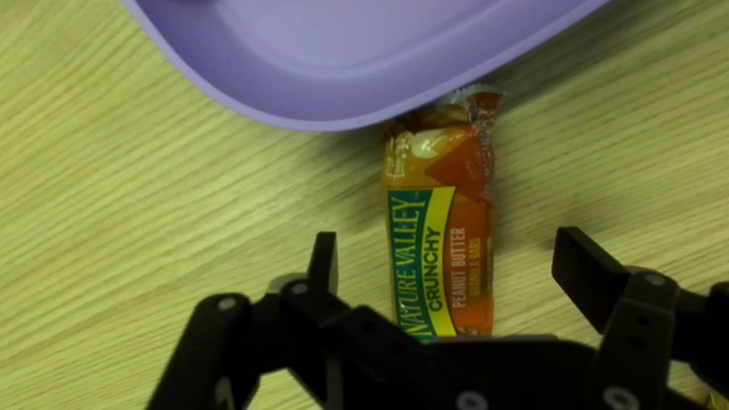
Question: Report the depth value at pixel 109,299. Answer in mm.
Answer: 214

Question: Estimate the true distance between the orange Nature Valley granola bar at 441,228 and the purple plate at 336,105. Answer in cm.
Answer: 5.9

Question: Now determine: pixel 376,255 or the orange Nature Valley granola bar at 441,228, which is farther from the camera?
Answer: pixel 376,255

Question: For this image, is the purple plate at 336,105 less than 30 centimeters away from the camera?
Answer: Yes.

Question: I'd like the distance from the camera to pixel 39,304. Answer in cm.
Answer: 22.1

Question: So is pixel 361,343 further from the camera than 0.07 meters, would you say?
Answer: Yes.

